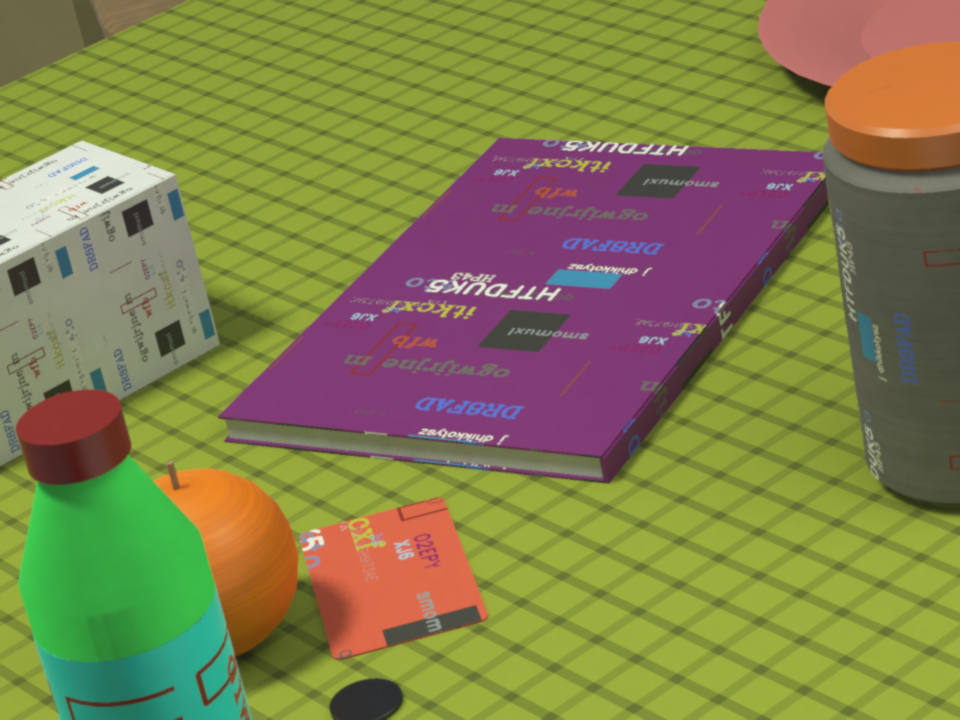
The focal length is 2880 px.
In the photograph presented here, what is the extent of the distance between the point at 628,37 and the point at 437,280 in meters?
0.264

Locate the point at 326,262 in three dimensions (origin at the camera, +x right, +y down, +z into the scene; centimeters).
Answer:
(-6.6, -4.2, 123.0)

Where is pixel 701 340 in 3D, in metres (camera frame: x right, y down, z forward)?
(0.084, -0.007, 1.089)

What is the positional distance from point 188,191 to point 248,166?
3.2 centimetres

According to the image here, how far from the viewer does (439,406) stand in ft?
3.535

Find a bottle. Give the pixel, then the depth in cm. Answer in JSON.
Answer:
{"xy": [117, 577], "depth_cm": 80.3}

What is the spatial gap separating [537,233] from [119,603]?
0.424 m

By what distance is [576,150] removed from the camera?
125.5 cm

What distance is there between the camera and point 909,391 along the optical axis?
0.951 metres

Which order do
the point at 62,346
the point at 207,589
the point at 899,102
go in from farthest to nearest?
the point at 62,346 → the point at 899,102 → the point at 207,589

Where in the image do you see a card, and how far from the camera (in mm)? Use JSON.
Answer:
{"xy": [391, 578], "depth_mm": 999}

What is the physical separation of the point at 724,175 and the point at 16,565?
1.135ft

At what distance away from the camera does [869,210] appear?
924mm

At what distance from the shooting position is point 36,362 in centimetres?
112.2

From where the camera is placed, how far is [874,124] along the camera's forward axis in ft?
2.996

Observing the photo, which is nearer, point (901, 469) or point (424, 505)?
point (901, 469)

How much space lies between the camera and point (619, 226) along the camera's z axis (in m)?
1.182

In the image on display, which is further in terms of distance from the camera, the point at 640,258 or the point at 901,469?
the point at 640,258

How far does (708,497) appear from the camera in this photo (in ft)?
3.309
